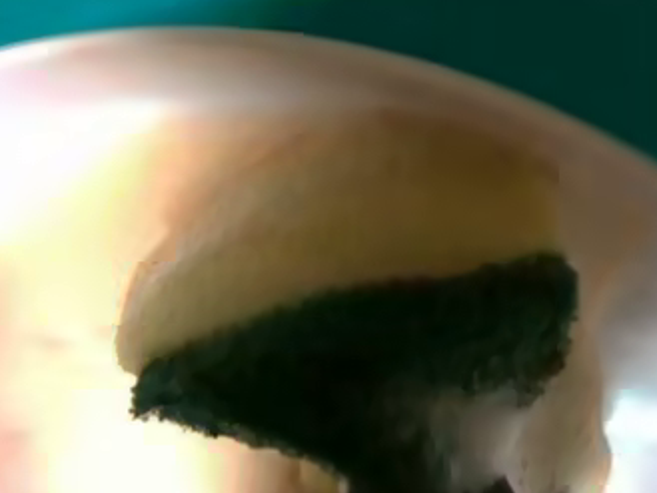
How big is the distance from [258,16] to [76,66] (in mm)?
28

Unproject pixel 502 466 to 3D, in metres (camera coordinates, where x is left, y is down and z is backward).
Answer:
(-0.022, 0.028, -0.081)

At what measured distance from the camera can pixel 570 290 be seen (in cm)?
8.3

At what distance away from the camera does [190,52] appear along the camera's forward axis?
0.089m

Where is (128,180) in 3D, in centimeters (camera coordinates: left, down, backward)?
(2.9, -1.0, -10.0)

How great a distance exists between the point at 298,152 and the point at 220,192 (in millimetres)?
13

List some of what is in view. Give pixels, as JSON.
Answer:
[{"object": "sponge", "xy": [374, 368]}]

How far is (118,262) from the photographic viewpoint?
4.14 inches

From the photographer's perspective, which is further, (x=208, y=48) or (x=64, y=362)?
(x=64, y=362)

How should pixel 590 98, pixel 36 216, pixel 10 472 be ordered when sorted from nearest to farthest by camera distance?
pixel 590 98 < pixel 36 216 < pixel 10 472

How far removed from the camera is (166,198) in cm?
9.9

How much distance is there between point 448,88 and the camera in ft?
0.268

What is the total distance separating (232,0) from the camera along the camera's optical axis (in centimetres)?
8.6

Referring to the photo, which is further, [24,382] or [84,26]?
[24,382]

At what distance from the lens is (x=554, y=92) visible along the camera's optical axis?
0.077 meters

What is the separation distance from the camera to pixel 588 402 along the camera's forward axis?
0.290ft

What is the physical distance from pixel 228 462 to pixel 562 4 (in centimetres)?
8.8

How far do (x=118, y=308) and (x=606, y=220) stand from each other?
0.075 metres
